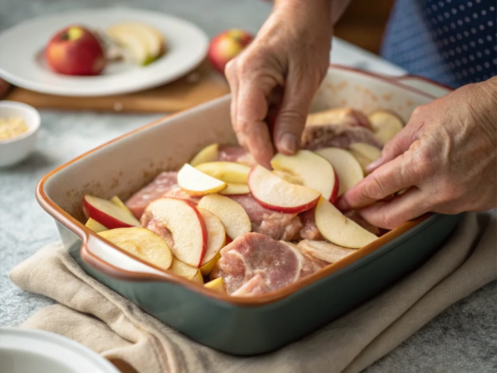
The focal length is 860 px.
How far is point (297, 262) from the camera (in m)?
0.708
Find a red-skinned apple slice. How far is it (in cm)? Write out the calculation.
Pixel: (280, 192)
Opposite edges: (248, 180), (315, 205)
Size in the image = sqrt((315 - 248)^2 + (205 - 180)^2) = 72 px
Actual size: about 6.4 cm
Depth = focal length * actual size / size in the image = 860 * 6.4 / 72 = 76.4 cm
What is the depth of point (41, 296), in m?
0.752
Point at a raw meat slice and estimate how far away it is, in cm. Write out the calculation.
Pixel: (259, 262)
Opposite edges: (217, 263), (307, 261)
Size in the image = sqrt((307 - 217)^2 + (263 - 261)^2) = 90 px
Actual size: about 7.4 cm
Depth = focal length * actual size / size in the image = 860 * 7.4 / 90 = 70.7 cm
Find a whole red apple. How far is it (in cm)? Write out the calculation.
Pixel: (75, 52)
Opposite edges: (46, 45), (105, 59)
Size in the image = sqrt((105 - 46)^2 + (59 - 45)^2) = 61 px
Actual size: about 7.5 cm
Depth = focal length * actual size / size in the image = 860 * 7.5 / 61 = 105.7 cm
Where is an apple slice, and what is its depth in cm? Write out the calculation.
Pixel: (141, 245)
Opposite edges: (100, 231), (172, 258)
Size in the image = sqrt((172 - 100)^2 + (258 - 231)^2) = 77 px
Actual size: about 6.3 cm
Depth = focal length * actual size / size in the image = 860 * 6.3 / 77 = 70.4 cm
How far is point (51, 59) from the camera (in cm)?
108.2
